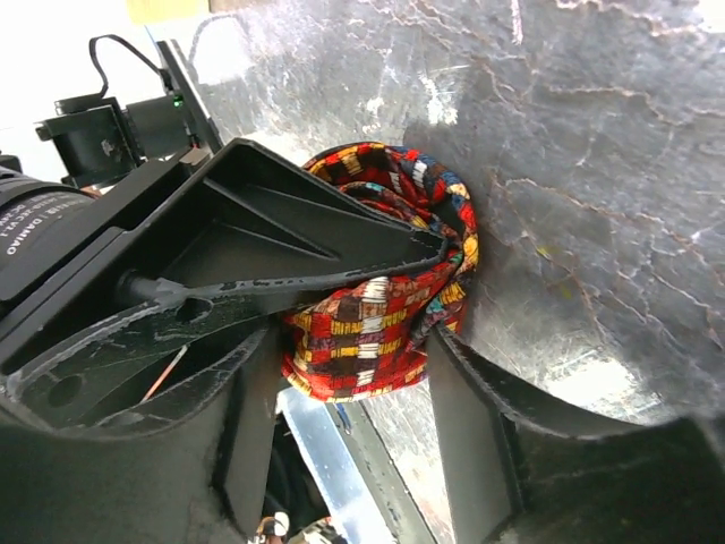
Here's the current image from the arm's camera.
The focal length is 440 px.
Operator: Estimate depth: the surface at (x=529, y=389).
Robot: Maybe 3.6 in.
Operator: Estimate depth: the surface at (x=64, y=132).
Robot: Maybe 16.2 in.
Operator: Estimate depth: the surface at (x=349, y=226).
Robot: Maybe 5.8 in.
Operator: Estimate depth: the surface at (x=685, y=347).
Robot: Maybe 3.7 in.
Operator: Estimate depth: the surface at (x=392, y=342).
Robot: Maybe 5.5 in.
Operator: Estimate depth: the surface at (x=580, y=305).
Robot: Maybe 4.5 in.
